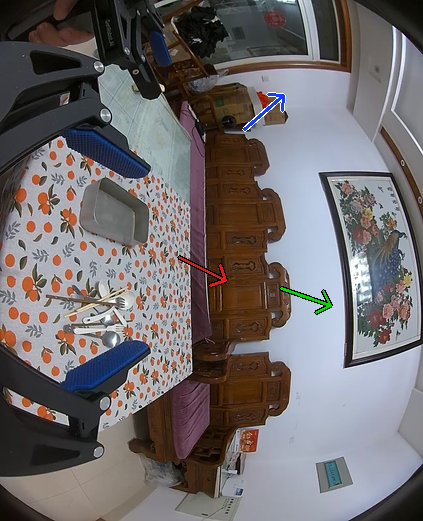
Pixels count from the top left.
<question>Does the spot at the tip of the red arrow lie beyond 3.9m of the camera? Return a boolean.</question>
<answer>False</answer>
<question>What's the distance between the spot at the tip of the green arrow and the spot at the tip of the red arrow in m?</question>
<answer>0.92m</answer>
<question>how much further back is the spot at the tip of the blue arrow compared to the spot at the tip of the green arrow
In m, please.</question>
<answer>0.40m</answer>
